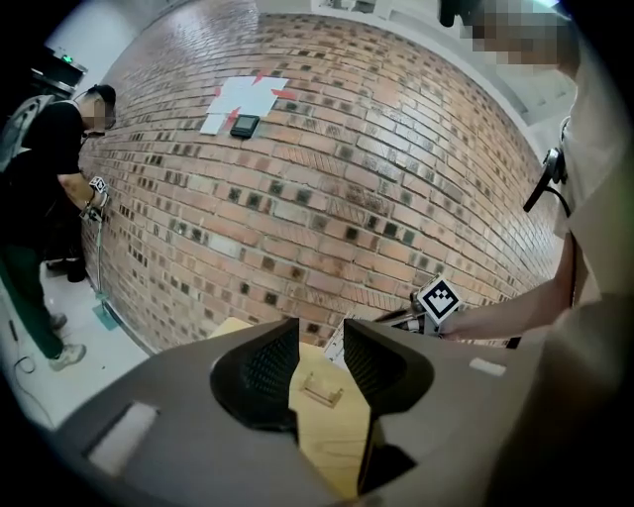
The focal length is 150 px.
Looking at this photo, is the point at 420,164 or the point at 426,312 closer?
the point at 426,312

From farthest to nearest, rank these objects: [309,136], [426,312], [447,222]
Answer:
[447,222] → [309,136] → [426,312]

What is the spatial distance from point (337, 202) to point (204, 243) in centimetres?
48.7

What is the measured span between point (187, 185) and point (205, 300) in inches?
17.89

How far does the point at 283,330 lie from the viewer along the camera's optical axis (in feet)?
0.252

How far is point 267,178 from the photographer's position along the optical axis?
0.438m

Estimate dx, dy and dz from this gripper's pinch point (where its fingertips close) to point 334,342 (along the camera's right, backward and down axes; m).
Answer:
(0.031, -0.206, 0.162)

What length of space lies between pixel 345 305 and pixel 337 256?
175 mm

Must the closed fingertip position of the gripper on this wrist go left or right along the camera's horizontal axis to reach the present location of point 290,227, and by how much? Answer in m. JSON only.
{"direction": "left", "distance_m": 0.093}

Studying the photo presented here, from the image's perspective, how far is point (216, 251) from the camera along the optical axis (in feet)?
1.542

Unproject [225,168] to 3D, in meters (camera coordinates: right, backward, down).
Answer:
(-0.319, -0.430, -0.283)

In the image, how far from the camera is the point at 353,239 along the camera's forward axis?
0.465 metres

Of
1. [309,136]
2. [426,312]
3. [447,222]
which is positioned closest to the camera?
[426,312]

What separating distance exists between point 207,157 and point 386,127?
0.655m

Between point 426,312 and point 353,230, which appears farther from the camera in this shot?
point 353,230

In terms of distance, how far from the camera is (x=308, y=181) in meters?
0.440

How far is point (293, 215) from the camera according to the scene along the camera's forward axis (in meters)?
0.455

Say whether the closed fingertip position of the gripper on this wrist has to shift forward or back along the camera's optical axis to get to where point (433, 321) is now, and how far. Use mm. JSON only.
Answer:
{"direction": "forward", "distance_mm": 102}

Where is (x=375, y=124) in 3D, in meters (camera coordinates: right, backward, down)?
(0.203, -0.409, -0.442)

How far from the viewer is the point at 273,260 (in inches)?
18.69

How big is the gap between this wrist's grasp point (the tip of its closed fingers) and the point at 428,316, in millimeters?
229

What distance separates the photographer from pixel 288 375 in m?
0.081

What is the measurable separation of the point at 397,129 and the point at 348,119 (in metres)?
0.184

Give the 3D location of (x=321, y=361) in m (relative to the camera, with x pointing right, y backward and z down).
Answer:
(0.013, -0.447, 0.387)

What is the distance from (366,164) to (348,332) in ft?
1.623

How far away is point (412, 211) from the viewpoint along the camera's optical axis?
1.482 feet
